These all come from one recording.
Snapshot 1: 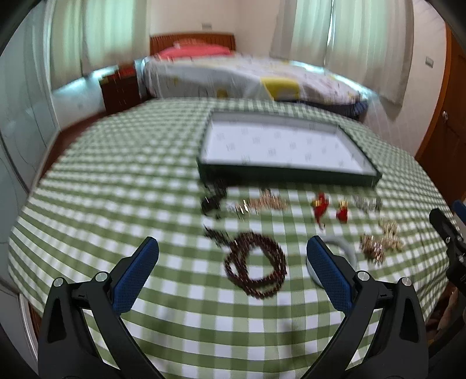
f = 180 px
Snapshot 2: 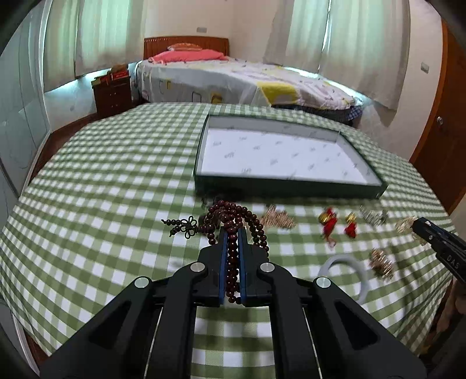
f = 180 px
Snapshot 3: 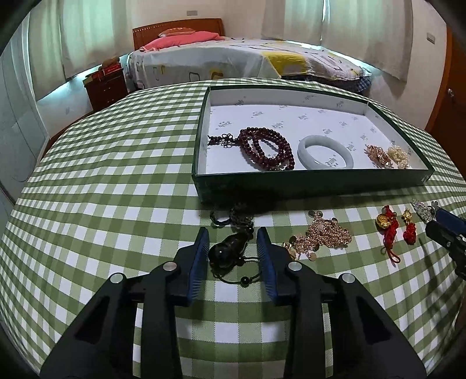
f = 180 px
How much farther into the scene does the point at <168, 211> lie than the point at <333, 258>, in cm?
3.1
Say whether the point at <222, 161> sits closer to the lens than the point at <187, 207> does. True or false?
false
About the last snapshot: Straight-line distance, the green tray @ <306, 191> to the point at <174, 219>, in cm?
11.2
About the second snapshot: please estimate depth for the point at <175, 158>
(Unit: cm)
29.0
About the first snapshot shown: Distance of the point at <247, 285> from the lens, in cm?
16.0
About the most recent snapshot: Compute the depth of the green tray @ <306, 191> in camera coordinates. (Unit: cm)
14.4
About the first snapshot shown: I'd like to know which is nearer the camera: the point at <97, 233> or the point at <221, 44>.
point at <97, 233>
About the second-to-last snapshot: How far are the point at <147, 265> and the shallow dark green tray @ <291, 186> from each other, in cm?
19.6
